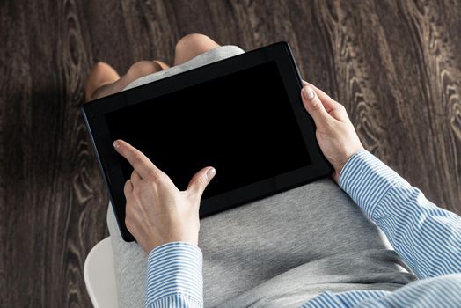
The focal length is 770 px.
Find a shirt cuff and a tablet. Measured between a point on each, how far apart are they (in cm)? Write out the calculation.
Shirt cuff: pixel (367, 180), depth ≈ 88.7 cm
Tablet: pixel (214, 130), depth ≈ 91.0 cm
Offset across the image ≈ 18.7 cm
Depth offset = 91.0 - 88.7 = 2.3 cm
Straight-line distance = √(offset across the image² + depth offset²) = √(18.7² + 2.3²) = 18.8 cm
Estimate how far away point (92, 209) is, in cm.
125.7
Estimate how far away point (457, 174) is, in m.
1.32
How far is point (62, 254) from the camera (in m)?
1.23
